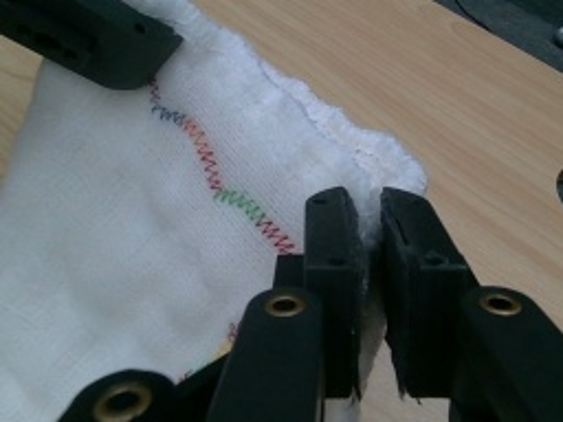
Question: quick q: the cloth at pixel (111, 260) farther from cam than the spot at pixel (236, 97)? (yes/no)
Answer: Yes.

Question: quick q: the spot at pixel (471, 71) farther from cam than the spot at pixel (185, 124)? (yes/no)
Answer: Yes.

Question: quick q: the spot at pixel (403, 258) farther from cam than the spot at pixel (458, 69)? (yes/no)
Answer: No.

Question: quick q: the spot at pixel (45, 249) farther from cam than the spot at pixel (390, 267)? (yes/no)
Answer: Yes.

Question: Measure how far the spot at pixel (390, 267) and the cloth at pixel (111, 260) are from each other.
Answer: Approx. 0.089 metres.

